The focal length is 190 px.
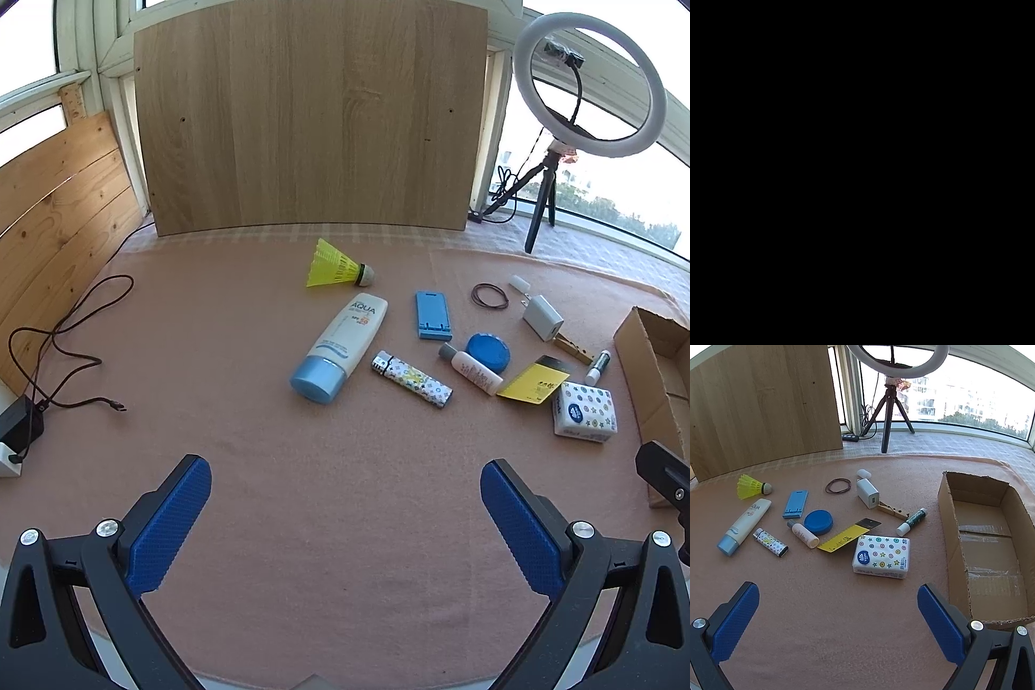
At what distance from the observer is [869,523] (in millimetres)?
309

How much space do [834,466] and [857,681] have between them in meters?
0.439

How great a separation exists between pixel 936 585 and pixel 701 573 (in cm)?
42.0

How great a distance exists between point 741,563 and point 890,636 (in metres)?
0.271

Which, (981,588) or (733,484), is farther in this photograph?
(733,484)

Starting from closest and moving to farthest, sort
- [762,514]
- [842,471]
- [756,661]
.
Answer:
[756,661]
[762,514]
[842,471]

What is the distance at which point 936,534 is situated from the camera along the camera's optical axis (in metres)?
0.303

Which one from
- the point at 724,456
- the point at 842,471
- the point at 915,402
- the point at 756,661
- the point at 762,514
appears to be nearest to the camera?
the point at 756,661

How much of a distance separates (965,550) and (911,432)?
1.547 ft

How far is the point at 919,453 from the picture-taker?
19.11 inches

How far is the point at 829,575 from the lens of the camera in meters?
0.261

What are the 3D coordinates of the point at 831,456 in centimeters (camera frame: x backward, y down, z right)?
(-49.4, -16.7, -8.1)

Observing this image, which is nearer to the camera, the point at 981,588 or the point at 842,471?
the point at 981,588

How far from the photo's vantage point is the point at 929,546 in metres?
0.289

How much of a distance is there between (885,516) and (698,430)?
63.0 cm

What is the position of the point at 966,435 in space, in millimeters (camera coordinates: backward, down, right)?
(-605, -322, 416)

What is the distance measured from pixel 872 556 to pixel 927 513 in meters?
0.152

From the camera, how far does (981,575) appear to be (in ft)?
0.789

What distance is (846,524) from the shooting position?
1.071 ft

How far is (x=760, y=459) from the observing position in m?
0.500

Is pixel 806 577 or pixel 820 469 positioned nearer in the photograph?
pixel 806 577

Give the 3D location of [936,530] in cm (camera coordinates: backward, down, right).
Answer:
(-30.9, 2.1, 13.0)

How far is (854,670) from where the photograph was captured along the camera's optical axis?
0.561 feet
